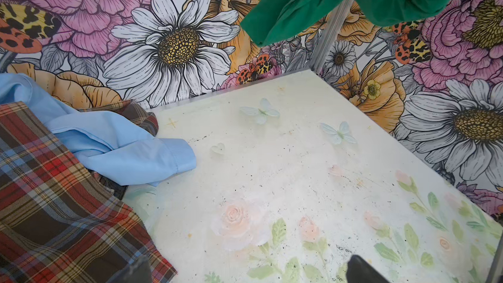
Along the gripper's pointing direction, the plaid shirt @ (34, 184) lies ahead of the fingertips by 0.154 m.
Along the gripper's pointing direction, the light blue cloth @ (111, 144) lies ahead of the fingertips by 0.253 m.
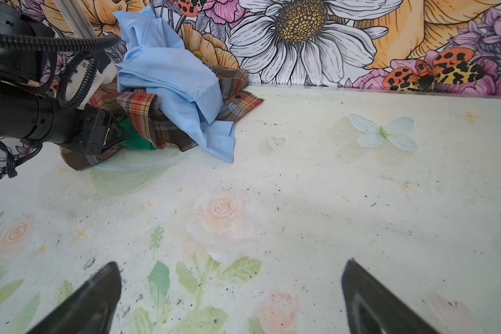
Along the gripper's pointing direction, the small emerald-green cloth @ (137, 140) lies ahead of the fingertips by 0.367 m.
Along the gripper's pointing direction, the light blue cloth @ (166, 73) lies ahead of the fingertips by 0.402 m.
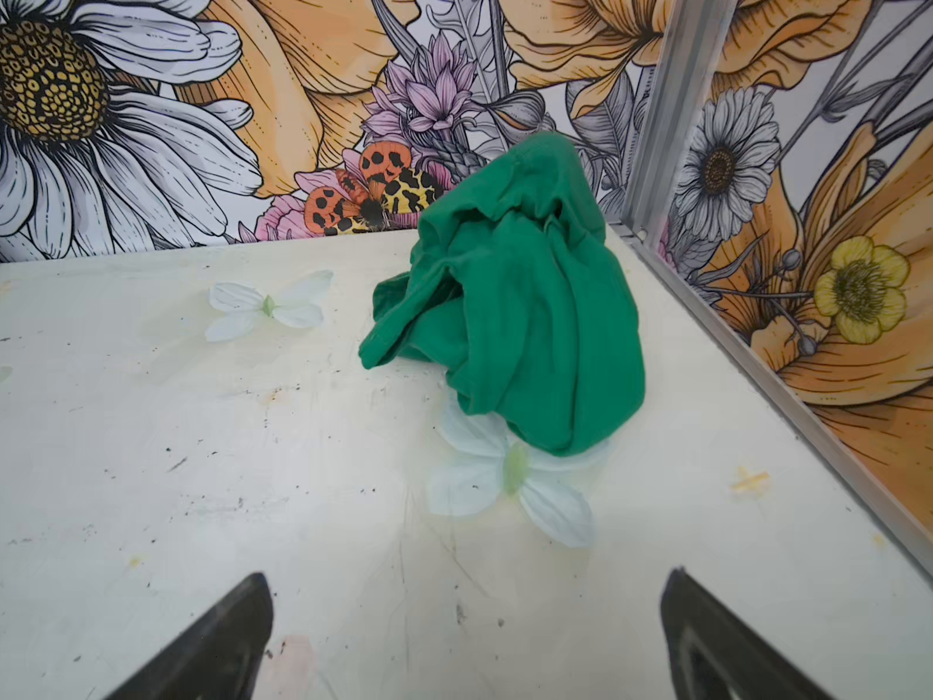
Along the gripper's pointing direction, the emerald-green cloth @ (516, 315) lies ahead of the fingertips by 0.112 m.
